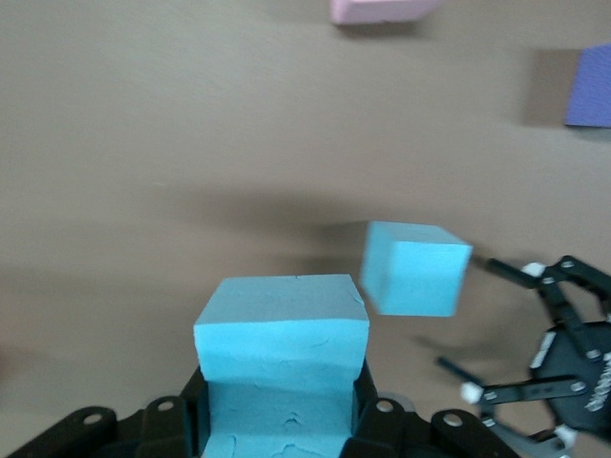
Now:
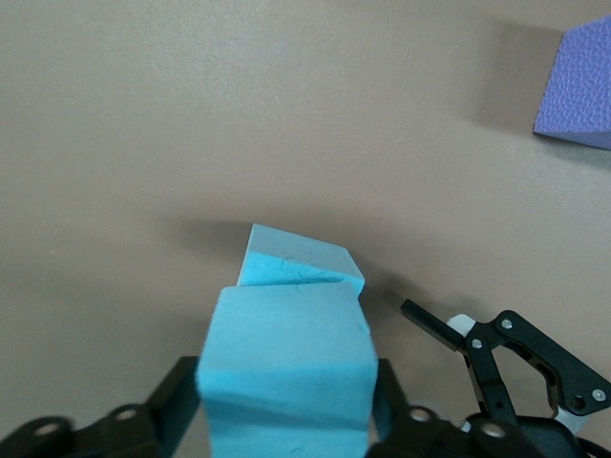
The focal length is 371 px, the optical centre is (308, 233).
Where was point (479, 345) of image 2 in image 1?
[549, 282]
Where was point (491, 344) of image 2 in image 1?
[557, 280]
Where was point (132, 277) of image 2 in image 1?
[286, 272]
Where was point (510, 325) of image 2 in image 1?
[569, 265]
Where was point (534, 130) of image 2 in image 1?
[565, 123]
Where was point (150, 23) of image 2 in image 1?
[289, 91]
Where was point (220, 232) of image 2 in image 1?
[347, 230]
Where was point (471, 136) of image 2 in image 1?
[519, 135]
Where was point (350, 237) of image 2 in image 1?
[439, 220]
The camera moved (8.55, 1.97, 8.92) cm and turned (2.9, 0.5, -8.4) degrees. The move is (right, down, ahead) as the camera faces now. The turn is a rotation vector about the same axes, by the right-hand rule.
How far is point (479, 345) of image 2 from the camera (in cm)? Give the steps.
Same point in image 1: (549, 282)
Lens distortion: small
Without the rotation = (549, 282) rotated by (-2.9, -0.5, 8.4) degrees = (536, 336)
Parallax in x = 536 - 479 = 57 px
Pixels from centre = 536 - 308 = 228 px
Depth = (focal length * move right - pixels from centre * move ahead) / parallax = (371 * 8.55 - 228 * 8.92) / 57 = (3172.05 - 2033.76) / 57 = 1138.29 / 57 = 20.0 cm
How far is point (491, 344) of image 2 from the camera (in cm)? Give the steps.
Same point in image 1: (557, 280)
Lens distortion: small
Without the rotation = (557, 280) rotated by (-2.9, -0.5, 8.4) degrees = (544, 335)
Parallax in x = 544 - 491 = 53 px
Pixels from centre = 544 - 308 = 236 px
Depth = (focal length * move right - pixels from centre * move ahead) / parallax = (371 * 8.55 - 236 * 8.92) / 53 = (3172.05 - 2105.12) / 53 = 1066.93 / 53 = 20.1 cm
